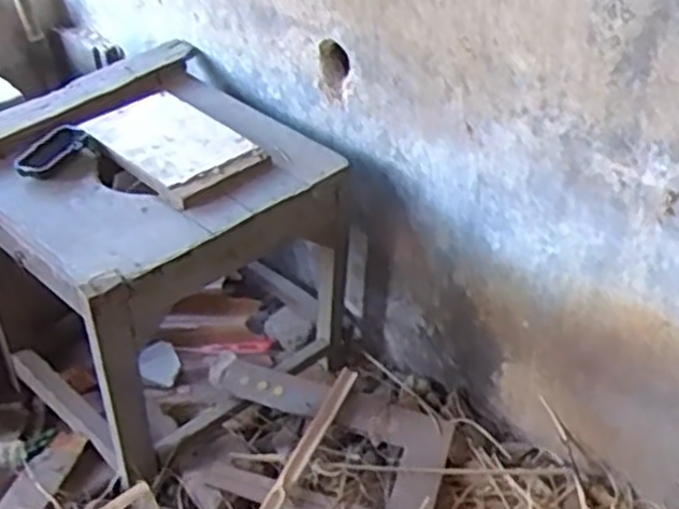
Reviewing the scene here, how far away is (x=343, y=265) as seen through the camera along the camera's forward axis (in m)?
1.333

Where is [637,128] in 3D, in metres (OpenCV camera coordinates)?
(0.328, -0.139, 0.860)

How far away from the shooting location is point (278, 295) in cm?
148.4

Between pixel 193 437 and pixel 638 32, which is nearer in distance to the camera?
pixel 638 32

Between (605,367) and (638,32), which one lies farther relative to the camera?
(605,367)

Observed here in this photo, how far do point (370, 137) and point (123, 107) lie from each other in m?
0.386

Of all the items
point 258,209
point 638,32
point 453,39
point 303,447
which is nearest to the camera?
point 638,32

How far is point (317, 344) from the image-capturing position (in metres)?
1.362

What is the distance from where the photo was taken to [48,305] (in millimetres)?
1299

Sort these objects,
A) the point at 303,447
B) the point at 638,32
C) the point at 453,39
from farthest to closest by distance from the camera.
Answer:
the point at 303,447
the point at 453,39
the point at 638,32

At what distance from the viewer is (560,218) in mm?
1007

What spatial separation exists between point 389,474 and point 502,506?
0.562ft

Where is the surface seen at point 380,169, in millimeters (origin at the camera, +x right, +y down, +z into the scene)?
(62, -127, 1184)

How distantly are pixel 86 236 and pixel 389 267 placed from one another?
18.80 inches

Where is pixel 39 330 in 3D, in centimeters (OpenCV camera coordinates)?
(-48.5, 12.2, 131.8)

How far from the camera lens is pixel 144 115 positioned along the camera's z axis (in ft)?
3.985

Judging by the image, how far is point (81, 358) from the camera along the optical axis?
1.365 meters

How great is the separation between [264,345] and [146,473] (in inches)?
13.96

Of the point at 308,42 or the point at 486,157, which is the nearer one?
the point at 486,157

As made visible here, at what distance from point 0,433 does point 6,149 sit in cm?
46.7

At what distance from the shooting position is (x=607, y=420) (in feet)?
3.676

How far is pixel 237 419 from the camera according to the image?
129.4 cm

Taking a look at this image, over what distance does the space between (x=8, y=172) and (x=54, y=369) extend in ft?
1.282
